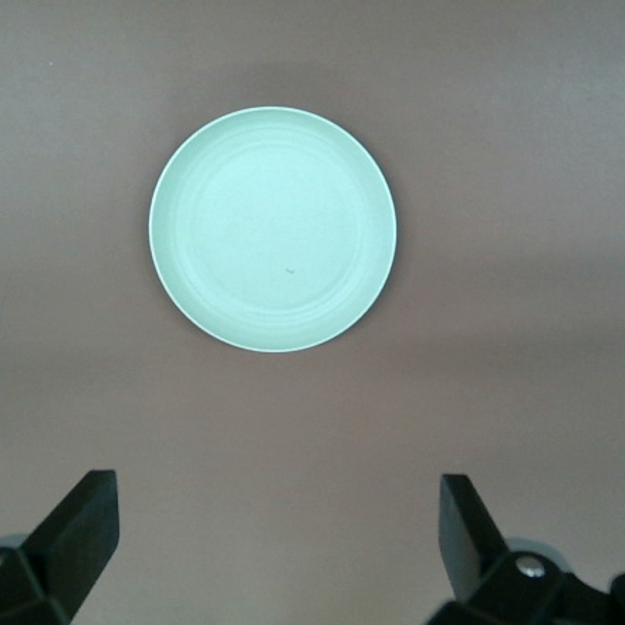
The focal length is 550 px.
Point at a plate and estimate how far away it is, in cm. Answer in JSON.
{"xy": [274, 213], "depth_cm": 52.0}
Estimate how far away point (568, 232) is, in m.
0.525
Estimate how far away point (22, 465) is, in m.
0.574
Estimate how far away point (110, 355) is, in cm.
55.0
